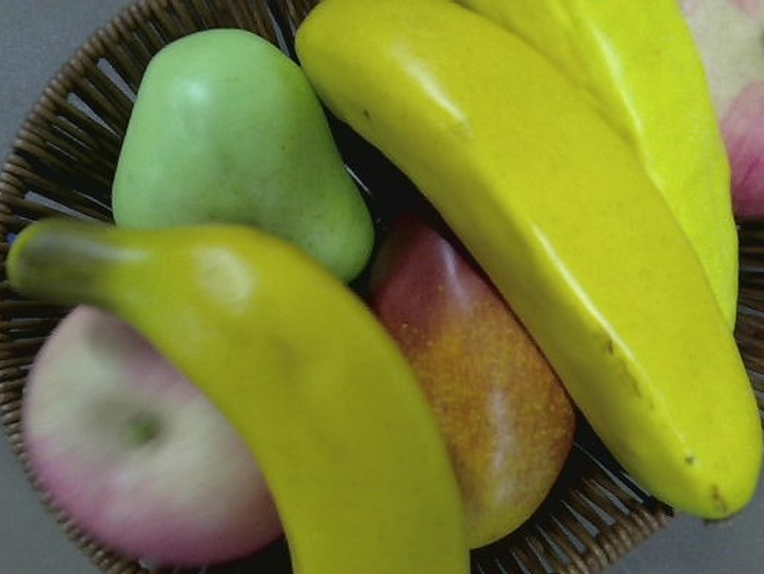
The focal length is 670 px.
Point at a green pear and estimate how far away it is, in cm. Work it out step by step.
Pixel: (230, 144)
Edges: (131, 115), (345, 168)
Size in pixels = sqrt((345 - 131)^2 + (168 - 115)^2) = 220 px
Actual size ≈ 6.4 cm
Depth = focal length * actual size / size in pixels = 670 * 6.4 / 220 = 19.5 cm
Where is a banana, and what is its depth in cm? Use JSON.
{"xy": [545, 195], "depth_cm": 15.4}
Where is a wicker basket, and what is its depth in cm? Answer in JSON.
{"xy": [594, 516], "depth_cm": 19.8}
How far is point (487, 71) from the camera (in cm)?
15.8
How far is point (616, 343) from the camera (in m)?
0.15
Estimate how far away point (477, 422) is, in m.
0.18
